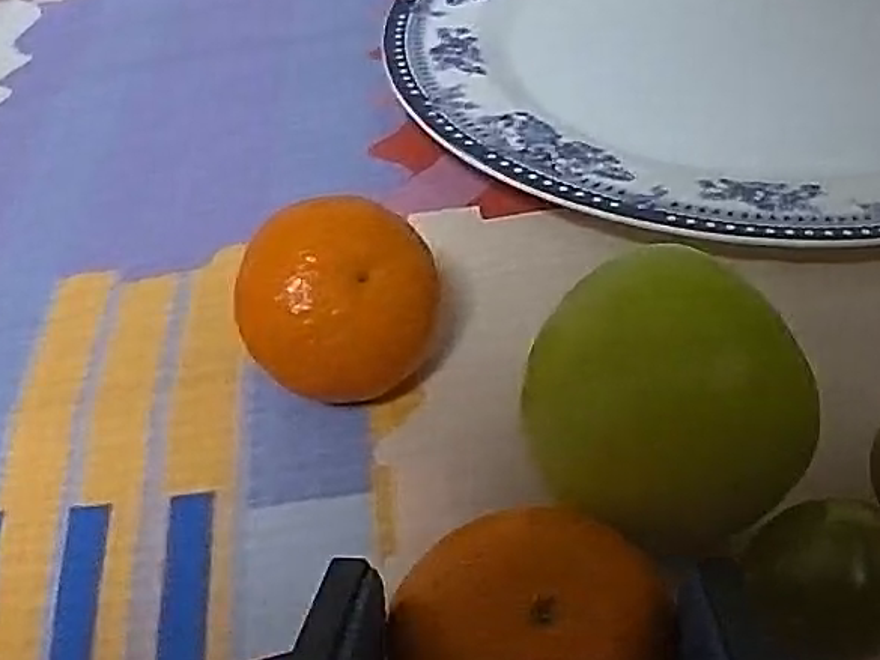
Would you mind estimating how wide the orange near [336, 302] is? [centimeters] 3.9
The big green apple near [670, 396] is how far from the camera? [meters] 0.126
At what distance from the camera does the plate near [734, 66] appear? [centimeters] 25.6
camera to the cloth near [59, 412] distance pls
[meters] 0.187
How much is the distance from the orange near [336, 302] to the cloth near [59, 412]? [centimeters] 7.8
